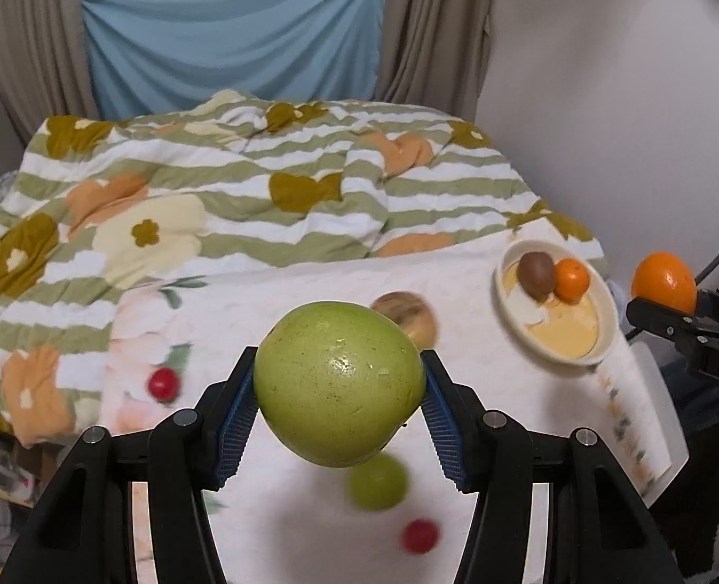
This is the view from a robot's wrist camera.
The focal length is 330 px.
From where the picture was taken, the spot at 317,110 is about 40 inches away.
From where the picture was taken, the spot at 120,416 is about 10 inches away.
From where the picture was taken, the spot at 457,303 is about 15 inches away.
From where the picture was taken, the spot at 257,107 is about 39 inches away.
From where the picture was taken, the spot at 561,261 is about 15 inches away.
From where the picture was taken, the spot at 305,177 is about 30 inches away.
